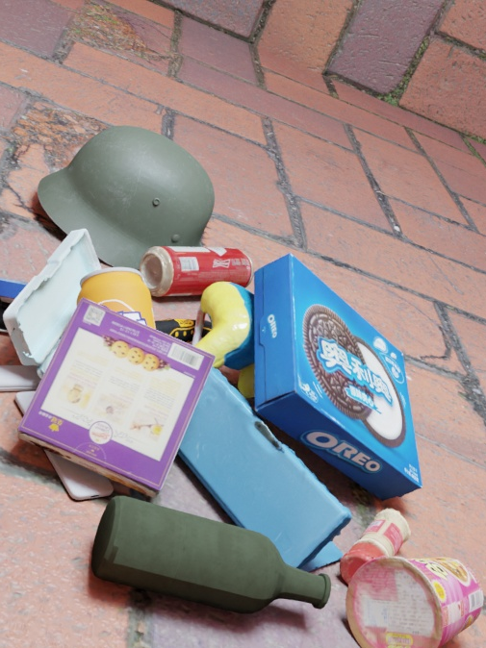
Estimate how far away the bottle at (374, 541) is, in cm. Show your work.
Endpoints: (402, 514), (345, 583)
Real size ≈ 9.0 cm
Size in pixels = √((402 - 345)² + (583 - 514)²) = 89 px
Focal length ≈ 880 px
Depth = focal length × real size / size in pixels = 880 × 9.0 / 89 = 89.0 cm
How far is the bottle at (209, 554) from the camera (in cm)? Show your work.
Endpoints: (96, 532), (330, 591)
Real size ≈ 20.8 cm
Size in pixels = √((330 - 96)² + (591 - 532)²) = 241 px
Depth = focal length × real size / size in pixels = 880 × 20.8 / 241 = 76.0 cm
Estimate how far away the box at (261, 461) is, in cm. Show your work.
Endpoints: (195, 409), (336, 561)
Real size ≈ 21.3 cm
Size in pixels = √((336 - 195)² + (561 - 409)²) = 207 px
Depth = focal length × real size / size in pixels = 880 × 21.3 / 207 = 90.6 cm
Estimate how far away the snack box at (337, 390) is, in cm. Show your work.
Endpoints: (256, 271), (420, 487)
Real size ≈ 30.2 cm
Size in pixels = √((420 - 256)² + (487 - 271)²) = 271 px
Depth = focal length × real size / size in pixels = 880 × 30.2 / 271 = 98.1 cm
